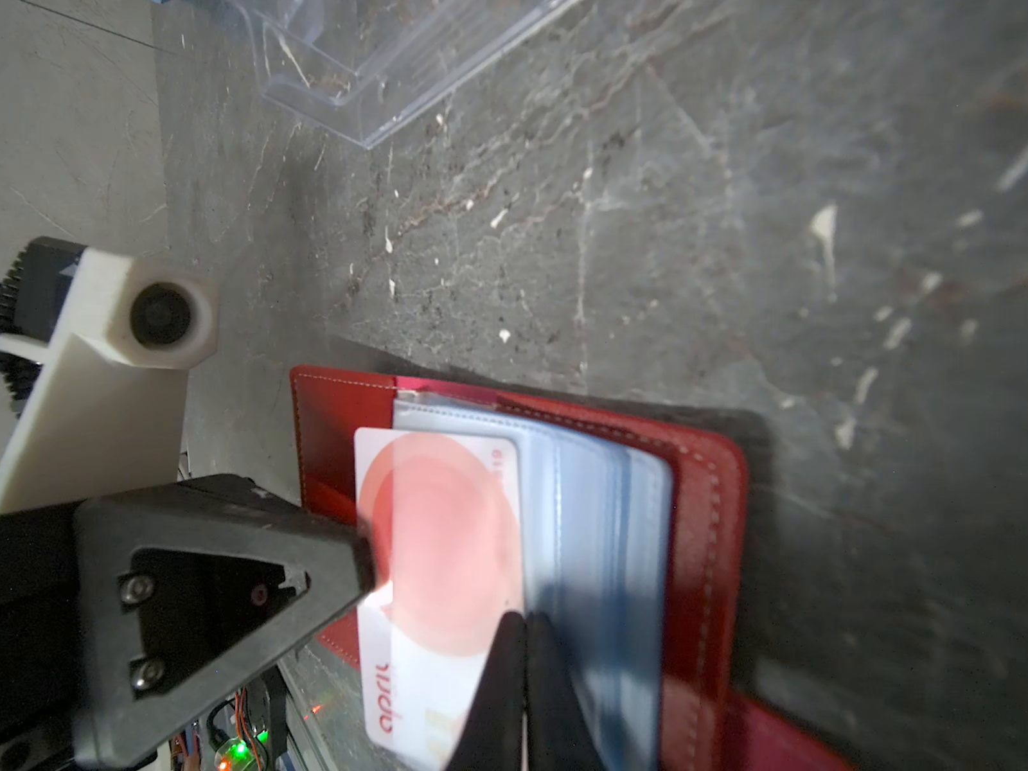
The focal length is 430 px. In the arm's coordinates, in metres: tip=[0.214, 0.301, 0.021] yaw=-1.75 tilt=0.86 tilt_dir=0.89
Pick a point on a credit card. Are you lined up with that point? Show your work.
Credit card: pixel (435, 483)
Where the gripper would land, going straight down: (556, 610)
Gap right in the picture ≈ -0.026 m
Gap up in the picture ≈ 0.026 m
Picture right, in the arm's axes = (cos(yaw), sin(yaw)) = (cos(-1.75), sin(-1.75)) = (-0.178, -0.984)
Picture up, in the arm's axes = (-sin(yaw), cos(yaw)) = (0.984, -0.178)
Move = gap right × picture right + gap up × picture up = -0.026 × (-0.178, -0.984) + 0.026 × (0.984, -0.178) = (0.030, 0.021) m
Target = tip + move = (0.214, 0.301) + (0.030, 0.021) = (0.244, 0.322) m
Distance to move = √(0.030² + 0.021²) = 0.037 m
Lined up (within 0.02 m)? 0.037 ≥ 0.02, so no
